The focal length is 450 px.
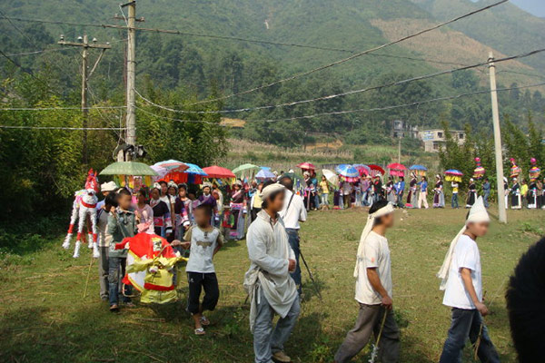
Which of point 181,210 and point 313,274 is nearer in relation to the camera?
point 313,274

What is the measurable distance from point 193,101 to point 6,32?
6358 cm

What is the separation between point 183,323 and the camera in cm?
602

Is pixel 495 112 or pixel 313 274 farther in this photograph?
pixel 495 112

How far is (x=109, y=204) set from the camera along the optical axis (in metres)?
6.77

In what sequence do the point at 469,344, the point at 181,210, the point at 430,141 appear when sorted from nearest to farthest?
the point at 469,344, the point at 181,210, the point at 430,141

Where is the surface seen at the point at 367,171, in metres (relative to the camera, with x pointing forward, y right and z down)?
(23.44, 4.96, -0.50)

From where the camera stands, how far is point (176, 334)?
5.62m

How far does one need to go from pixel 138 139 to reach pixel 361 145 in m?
51.4

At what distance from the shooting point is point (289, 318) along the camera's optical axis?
15.4ft

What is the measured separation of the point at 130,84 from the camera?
14195mm

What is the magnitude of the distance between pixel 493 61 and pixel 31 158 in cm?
1512

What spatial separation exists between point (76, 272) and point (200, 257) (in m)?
4.54

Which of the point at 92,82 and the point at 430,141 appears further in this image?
the point at 430,141

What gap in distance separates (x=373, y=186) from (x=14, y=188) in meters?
15.1

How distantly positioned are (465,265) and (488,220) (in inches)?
19.5

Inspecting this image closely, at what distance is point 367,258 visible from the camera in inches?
170

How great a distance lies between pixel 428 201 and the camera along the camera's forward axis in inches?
1039

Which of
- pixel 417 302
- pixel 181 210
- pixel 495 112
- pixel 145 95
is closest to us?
pixel 417 302

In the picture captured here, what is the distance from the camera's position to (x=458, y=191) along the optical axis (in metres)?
26.4

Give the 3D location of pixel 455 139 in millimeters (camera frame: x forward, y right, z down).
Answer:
(31281, 12772, -2947)

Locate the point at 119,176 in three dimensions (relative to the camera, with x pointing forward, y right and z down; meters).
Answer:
(12.24, -4.18, -0.14)

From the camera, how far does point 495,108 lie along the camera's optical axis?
16234mm
